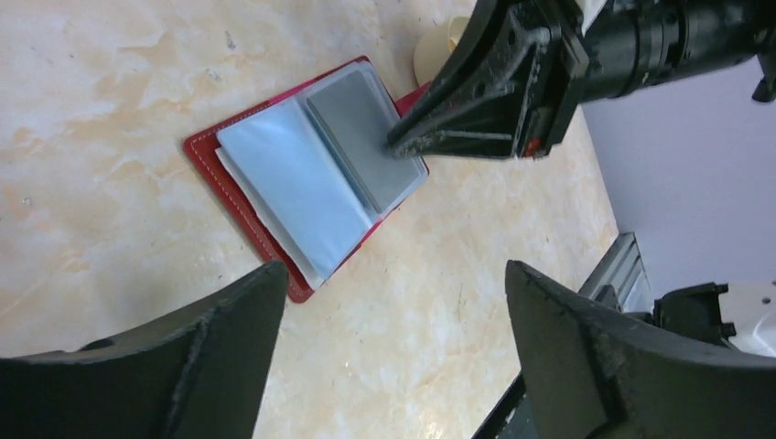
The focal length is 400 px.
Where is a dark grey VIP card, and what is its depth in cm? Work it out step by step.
Pixel: (351, 118)
Endpoints: (328, 85), (400, 196)
Apparent size = √((400 − 328)² + (196 − 85)²) = 132 px
True size ≈ 8.6 cm
Distance from the camera = focal length × true size / apparent size = 400 × 8.6 / 132 = 26.1 cm
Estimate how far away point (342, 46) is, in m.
0.283
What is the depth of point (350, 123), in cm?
25.4
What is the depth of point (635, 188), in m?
0.711
